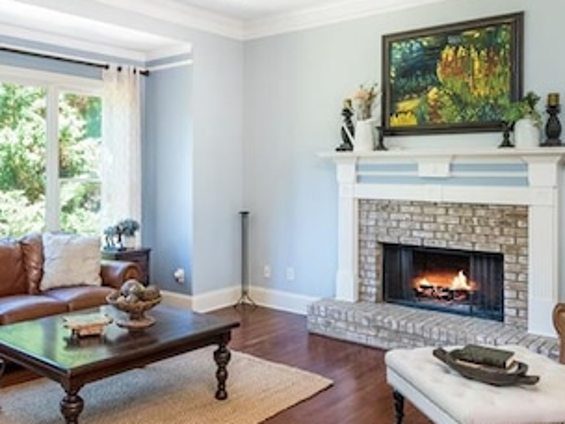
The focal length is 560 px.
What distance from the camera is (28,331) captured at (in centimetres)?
310

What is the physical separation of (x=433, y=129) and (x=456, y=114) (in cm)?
21

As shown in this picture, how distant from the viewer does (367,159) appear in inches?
199

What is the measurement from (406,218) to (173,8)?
2814 millimetres

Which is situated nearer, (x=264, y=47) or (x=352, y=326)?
(x=352, y=326)

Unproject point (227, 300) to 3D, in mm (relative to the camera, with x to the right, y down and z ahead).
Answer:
(-589, 909, 5876)

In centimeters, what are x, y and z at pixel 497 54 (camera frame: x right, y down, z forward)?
(165, -123, 451)

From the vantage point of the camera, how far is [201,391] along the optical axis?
3.55 metres

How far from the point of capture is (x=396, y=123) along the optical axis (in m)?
4.98

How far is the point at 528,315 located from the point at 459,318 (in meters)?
0.49

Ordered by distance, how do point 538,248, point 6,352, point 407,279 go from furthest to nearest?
point 407,279 > point 538,248 > point 6,352

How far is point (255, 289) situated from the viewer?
595cm

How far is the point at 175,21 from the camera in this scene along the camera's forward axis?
16.7 feet

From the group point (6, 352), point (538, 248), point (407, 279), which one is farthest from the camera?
point (407, 279)

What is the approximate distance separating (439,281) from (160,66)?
3.43 m

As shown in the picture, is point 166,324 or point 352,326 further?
point 352,326

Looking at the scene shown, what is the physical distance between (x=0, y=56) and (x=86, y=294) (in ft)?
7.40

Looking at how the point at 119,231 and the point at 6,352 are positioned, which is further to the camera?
the point at 119,231

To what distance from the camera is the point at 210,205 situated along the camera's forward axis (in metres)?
5.63

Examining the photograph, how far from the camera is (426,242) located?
194 inches

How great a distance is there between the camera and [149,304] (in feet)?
10.8

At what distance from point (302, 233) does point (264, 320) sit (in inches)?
36.6

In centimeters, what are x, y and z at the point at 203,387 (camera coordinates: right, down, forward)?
(-51, 111, 361)
